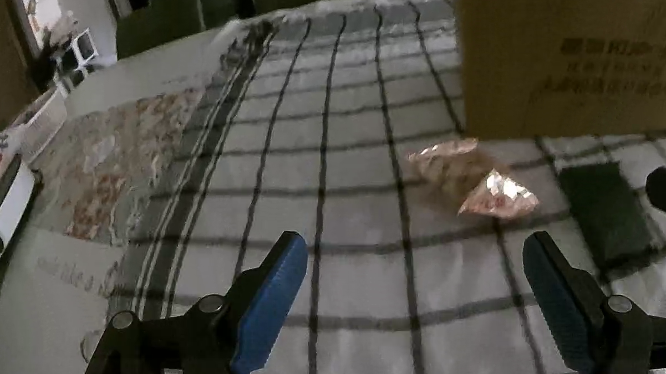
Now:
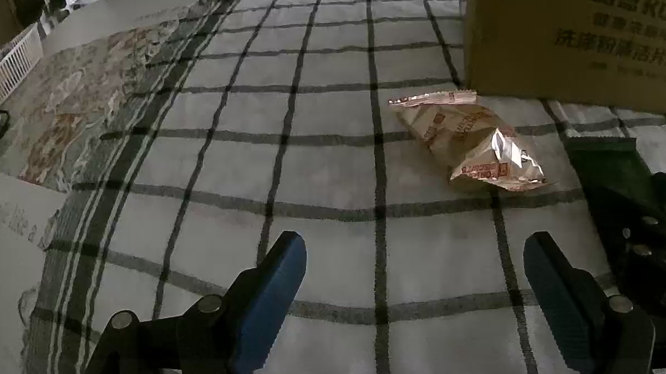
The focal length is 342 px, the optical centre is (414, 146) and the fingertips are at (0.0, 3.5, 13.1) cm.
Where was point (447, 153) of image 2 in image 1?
[455, 193]
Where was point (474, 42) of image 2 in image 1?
[469, 99]
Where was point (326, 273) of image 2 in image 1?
[368, 294]
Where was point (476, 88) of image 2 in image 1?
[476, 135]
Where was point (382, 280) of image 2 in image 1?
[413, 296]
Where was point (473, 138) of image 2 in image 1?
[473, 180]
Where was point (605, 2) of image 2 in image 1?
[574, 51]
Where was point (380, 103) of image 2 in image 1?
[398, 156]
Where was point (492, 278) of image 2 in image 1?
[498, 287]
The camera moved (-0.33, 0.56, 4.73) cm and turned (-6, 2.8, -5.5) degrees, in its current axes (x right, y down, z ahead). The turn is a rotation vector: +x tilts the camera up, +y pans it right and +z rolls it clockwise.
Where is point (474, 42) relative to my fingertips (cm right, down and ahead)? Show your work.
Same point in image 1: (469, 99)
Lens distortion: too large to triangulate
Estimated depth ≈ 20.1 cm
Right of the camera ≈ 3.7 cm
Down from the camera ≈ -6.4 cm
Offset = (right, down, depth) - fingertips = (3.7, -6.4, 20.1) - (0.0, 3.5, 13.1) = (3.7, -9.9, 7.0) cm
Is that point where the fingertips would close? no
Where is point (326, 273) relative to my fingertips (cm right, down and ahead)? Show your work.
Same point in image 1: (368, 294)
Lens distortion: too large to triangulate
Estimated depth ≈ 14.7 cm
Right of the camera ≈ -4.1 cm
Down from the camera ≈ 5.9 cm
Offset = (right, down, depth) - fingertips = (-4.1, 5.9, 14.7) - (0.0, 3.5, 13.1) = (-4.1, 2.4, 1.6) cm
Is that point where the fingertips would close? no
